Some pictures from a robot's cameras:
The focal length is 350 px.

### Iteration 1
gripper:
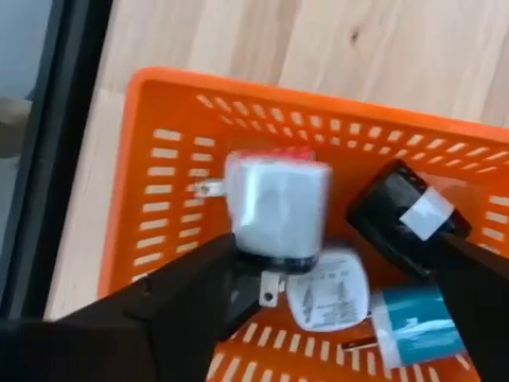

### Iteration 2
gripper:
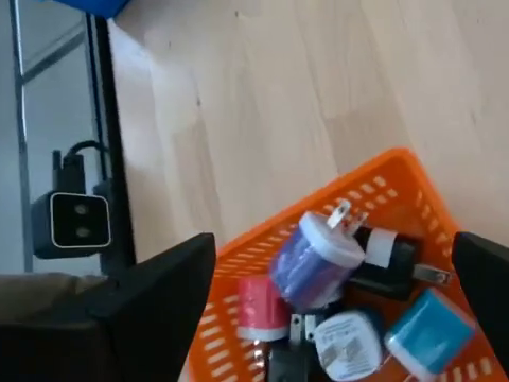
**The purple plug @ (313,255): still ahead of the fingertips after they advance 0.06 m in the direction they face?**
No

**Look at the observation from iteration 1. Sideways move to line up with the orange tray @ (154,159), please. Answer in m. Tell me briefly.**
0.065 m left, roughly.

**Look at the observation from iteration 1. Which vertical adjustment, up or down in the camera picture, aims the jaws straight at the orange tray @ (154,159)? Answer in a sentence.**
Head up to aim at the orange tray @ (154,159).

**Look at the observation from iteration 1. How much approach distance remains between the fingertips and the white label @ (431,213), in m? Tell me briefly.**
About 0.016 m.

